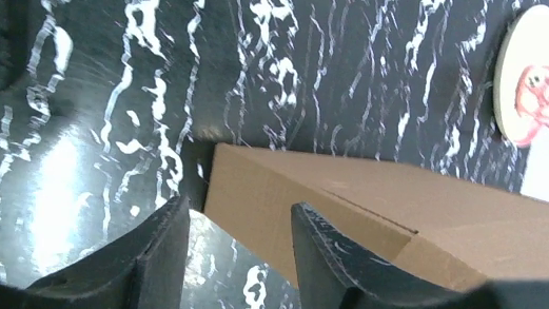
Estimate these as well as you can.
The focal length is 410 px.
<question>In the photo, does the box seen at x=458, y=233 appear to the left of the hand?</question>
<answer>Nope.</answer>
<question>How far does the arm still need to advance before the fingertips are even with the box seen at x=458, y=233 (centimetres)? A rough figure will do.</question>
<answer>2 centimetres.</answer>
